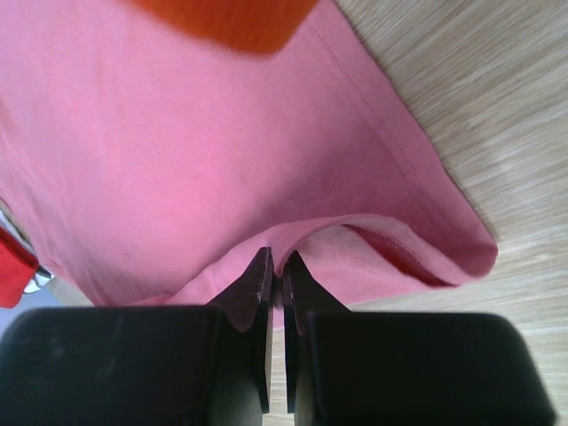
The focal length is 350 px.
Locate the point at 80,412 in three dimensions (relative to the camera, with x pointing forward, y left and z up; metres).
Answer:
(0.029, 0.017, -0.017)

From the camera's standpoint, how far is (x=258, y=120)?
7.95 inches

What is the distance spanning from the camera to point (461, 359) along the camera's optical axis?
0.031 m

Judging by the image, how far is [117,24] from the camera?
220mm

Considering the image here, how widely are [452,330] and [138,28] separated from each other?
0.801 ft

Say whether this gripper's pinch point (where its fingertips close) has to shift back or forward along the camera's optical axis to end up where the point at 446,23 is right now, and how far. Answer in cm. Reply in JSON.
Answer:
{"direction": "back", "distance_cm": 1.8}

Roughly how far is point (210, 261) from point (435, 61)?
24.4 centimetres

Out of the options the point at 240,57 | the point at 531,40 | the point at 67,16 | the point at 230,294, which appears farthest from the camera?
the point at 67,16

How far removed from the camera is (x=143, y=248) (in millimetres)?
376

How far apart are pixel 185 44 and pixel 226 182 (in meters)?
0.090

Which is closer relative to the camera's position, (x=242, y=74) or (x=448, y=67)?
(x=448, y=67)

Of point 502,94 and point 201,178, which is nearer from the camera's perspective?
point 502,94

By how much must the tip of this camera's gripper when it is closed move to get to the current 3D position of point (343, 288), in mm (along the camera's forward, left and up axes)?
(72, -40, -30)

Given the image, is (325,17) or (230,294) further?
(325,17)

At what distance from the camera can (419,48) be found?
140 millimetres

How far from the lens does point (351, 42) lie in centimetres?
15.2

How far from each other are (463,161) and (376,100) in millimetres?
48

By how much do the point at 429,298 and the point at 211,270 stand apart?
185 millimetres

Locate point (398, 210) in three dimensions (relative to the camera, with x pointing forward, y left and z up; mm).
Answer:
(185, -60, 1)

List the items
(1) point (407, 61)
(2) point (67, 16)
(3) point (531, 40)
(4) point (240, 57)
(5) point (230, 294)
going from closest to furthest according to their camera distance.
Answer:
(5) point (230, 294)
(3) point (531, 40)
(1) point (407, 61)
(4) point (240, 57)
(2) point (67, 16)

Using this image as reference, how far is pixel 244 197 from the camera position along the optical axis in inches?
9.63

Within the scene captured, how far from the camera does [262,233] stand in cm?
24.7

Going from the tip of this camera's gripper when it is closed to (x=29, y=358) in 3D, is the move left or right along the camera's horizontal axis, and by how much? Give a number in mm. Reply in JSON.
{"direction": "left", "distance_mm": 20}

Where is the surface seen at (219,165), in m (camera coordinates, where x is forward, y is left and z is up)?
(0.240, 0.045, 0.033)

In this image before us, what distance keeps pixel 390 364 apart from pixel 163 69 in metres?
0.233

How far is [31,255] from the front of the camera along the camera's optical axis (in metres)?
0.616

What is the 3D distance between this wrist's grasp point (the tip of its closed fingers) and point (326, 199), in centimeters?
6.8
